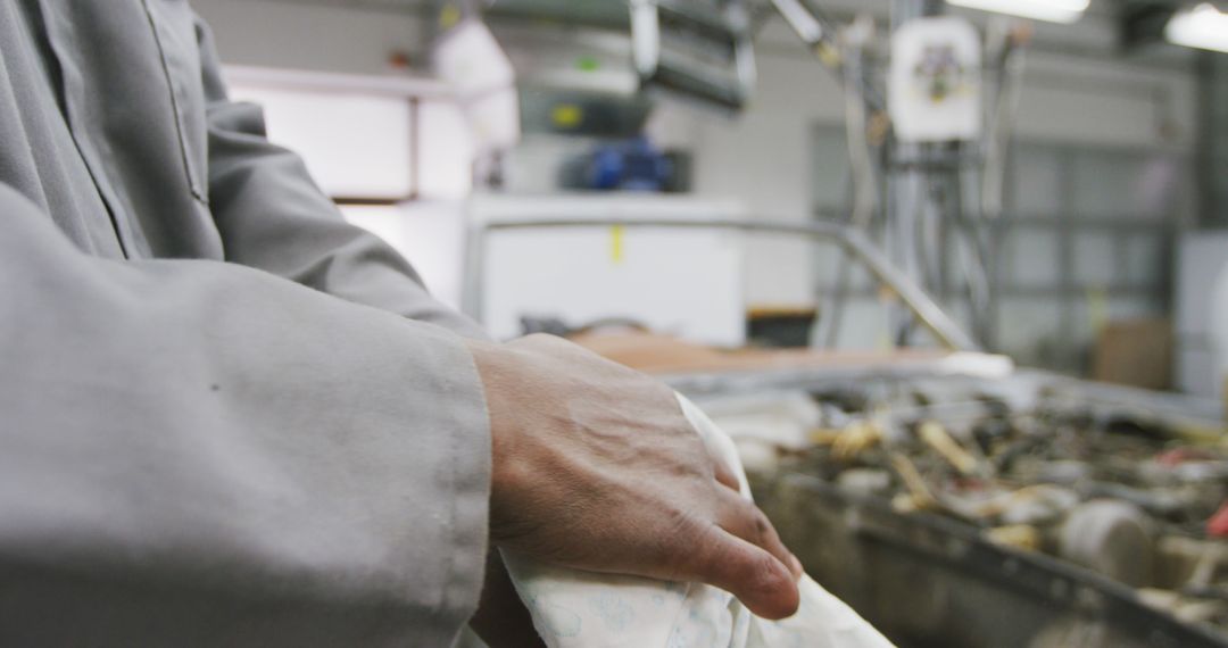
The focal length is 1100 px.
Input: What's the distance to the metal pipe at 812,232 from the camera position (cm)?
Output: about 232.1 cm
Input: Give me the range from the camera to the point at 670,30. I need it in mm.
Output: about 3188 mm
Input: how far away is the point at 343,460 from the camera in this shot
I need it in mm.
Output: about 575 mm
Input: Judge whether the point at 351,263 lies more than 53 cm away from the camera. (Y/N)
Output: Y
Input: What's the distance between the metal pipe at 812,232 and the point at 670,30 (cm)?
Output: about 112.0 cm
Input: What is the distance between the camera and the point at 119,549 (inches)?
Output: about 20.2 in
